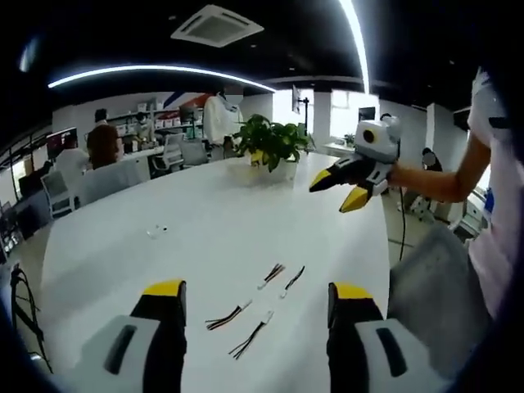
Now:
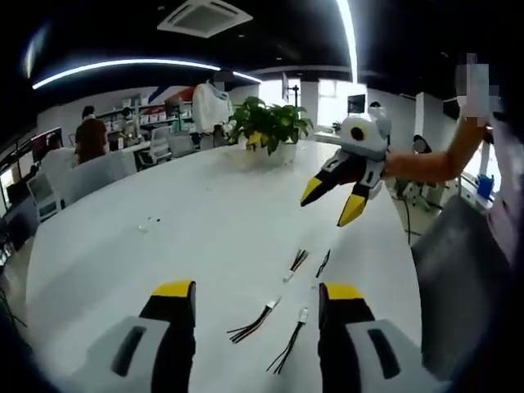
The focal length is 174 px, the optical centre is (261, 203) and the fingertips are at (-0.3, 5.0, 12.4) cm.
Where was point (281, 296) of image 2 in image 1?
[252, 300]
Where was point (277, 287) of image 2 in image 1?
[251, 292]
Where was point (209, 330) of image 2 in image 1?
[198, 326]
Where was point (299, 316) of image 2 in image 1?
[263, 317]
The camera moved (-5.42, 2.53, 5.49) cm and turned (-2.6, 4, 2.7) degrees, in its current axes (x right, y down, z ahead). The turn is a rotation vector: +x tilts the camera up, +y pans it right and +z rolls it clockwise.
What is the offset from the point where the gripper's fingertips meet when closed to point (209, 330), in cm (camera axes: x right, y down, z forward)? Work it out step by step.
Same point in image 1: (198, 326)
Lens distortion: too large to triangulate
Estimated depth ≈ 16.5 cm
Right of the camera ≈ -6.5 cm
Down from the camera ≈ 15.7 cm
Offset = (right, down, depth) - fingertips = (-6.5, 15.7, 16.5) - (-0.3, 5.0, 12.4) = (-6.2, 10.7, 4.1) cm
Would the fingertips close on that exact spot? no
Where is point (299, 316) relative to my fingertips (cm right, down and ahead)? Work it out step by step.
Same point in image 1: (263, 317)
Lens distortion: too large to triangulate
Estimated depth ≈ 18.7 cm
Right of the camera ≈ 4.9 cm
Down from the camera ≈ 14.7 cm
Offset = (right, down, depth) - fingertips = (4.9, 14.7, 18.7) - (-0.3, 5.0, 12.4) = (5.2, 9.7, 6.3) cm
Would the fingertips close on that exact spot? no
